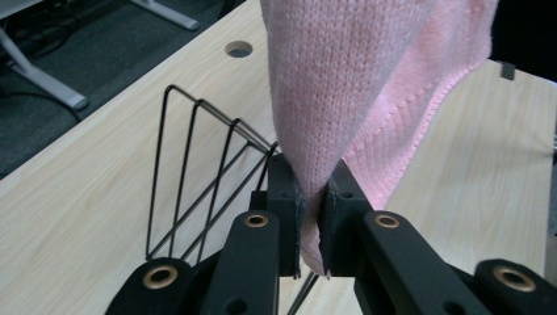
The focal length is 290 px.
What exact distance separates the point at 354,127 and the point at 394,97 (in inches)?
2.30

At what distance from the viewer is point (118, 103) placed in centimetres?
42.9

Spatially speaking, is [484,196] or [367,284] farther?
[484,196]

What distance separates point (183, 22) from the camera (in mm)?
1694

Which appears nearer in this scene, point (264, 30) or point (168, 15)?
point (264, 30)

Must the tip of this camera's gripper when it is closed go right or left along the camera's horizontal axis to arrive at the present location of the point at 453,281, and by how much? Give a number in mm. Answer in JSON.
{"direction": "right", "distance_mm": 23}

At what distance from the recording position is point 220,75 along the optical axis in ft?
1.554

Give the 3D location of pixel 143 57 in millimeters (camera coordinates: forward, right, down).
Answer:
(1543, -734, -549)

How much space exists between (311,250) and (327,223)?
0.136 ft

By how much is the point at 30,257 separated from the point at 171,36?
1.618 meters

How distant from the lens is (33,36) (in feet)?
5.180

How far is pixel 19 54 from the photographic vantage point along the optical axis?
4.404 feet

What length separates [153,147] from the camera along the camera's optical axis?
0.389 meters

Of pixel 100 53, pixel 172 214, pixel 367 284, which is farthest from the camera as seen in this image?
pixel 100 53

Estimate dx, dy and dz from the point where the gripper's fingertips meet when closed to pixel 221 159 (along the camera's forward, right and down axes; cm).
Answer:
(27.0, -8.6, -0.5)

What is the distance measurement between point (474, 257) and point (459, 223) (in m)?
0.041

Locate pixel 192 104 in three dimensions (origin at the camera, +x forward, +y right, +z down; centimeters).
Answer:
(43.5, -13.2, -8.2)

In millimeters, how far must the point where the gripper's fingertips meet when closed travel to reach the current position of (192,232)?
252

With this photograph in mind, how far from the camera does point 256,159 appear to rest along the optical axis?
38.7 cm

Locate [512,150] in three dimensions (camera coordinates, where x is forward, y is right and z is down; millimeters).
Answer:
(420, 348, -11)

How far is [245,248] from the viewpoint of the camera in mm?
62

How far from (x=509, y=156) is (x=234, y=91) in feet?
1.385

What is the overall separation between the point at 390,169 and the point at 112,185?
0.333 m

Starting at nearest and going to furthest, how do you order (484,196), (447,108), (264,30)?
(484,196) → (447,108) → (264,30)

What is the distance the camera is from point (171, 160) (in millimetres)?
378

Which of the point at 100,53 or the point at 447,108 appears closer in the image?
the point at 447,108

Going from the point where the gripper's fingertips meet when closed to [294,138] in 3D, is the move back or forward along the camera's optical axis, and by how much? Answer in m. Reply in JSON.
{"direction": "back", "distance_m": 0.028}
